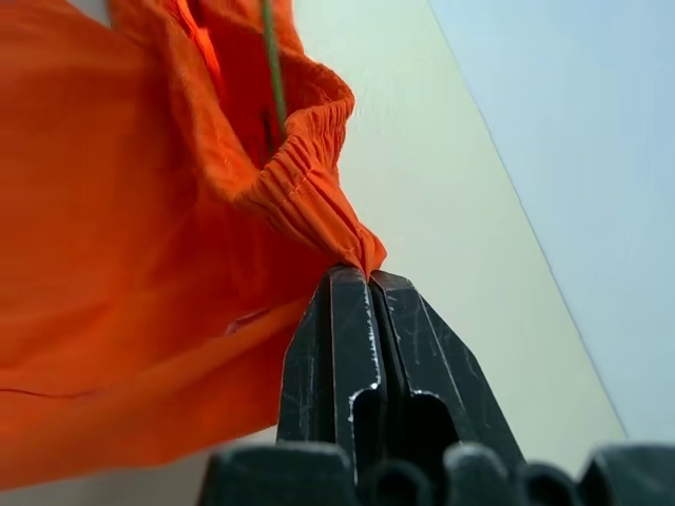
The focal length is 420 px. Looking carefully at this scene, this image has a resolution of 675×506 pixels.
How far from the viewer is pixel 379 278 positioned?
82mm

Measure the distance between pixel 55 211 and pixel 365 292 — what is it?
0.653 feet

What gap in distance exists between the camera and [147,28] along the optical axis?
0.790 feet

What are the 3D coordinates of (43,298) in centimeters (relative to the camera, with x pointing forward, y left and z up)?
(18.8, 13.2, -2.2)

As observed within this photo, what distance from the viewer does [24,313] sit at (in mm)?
183

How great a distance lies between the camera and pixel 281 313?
0.106 m

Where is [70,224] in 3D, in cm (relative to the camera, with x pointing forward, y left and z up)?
(20.9, 13.3, 1.4)

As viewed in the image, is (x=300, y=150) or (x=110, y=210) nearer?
(x=300, y=150)

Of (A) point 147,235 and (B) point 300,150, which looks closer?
(B) point 300,150

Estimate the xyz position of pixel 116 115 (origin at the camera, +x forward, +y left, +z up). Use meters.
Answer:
(0.235, 0.123, 0.078)

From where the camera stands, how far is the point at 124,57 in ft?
0.788

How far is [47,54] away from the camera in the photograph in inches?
8.72

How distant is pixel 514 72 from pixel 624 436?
1.556 ft

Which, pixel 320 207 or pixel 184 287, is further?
pixel 184 287

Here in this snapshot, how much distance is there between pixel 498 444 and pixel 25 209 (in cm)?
23.1

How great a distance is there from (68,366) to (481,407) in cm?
18.5

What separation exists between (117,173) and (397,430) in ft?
0.725

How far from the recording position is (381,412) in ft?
0.198

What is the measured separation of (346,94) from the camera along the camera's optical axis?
13.0 centimetres

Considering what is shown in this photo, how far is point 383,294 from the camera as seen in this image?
0.076 meters

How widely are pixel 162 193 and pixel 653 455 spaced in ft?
0.765
